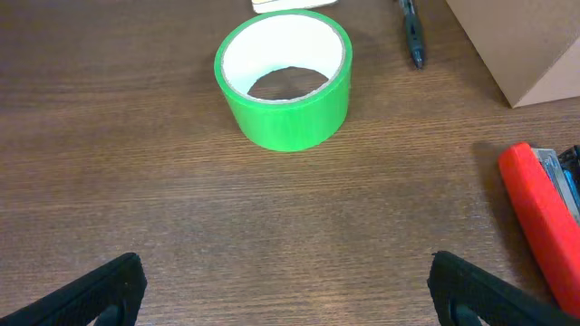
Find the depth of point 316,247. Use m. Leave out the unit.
0.179

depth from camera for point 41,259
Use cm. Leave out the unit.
19.6

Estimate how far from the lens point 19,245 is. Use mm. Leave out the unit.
203

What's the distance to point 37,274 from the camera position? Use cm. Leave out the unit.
19.1

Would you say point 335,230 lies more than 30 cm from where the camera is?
No

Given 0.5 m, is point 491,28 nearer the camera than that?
Yes

